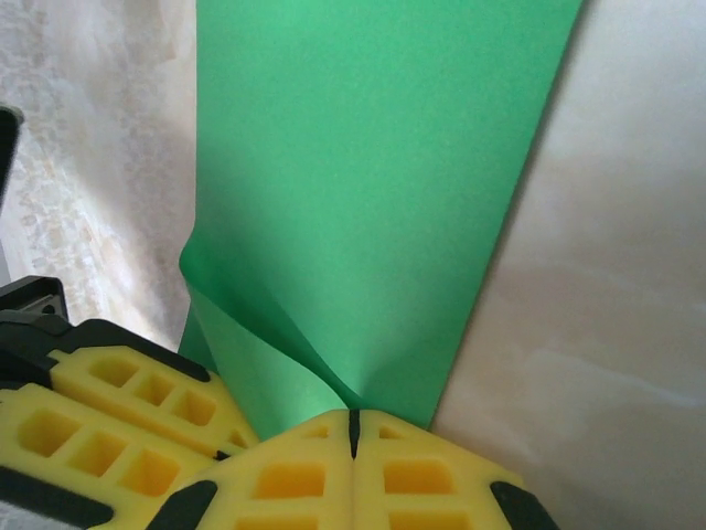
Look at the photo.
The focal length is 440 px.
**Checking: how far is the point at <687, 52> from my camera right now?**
47 mm

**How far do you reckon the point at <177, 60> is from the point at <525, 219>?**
109 mm

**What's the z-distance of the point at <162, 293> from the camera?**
174 mm

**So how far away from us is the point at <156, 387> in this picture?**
119 mm

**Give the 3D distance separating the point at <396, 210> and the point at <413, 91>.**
21 mm

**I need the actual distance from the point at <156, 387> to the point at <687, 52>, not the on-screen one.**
129 mm

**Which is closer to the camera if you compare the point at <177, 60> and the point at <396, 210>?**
the point at <396, 210>

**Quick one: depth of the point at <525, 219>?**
63 mm

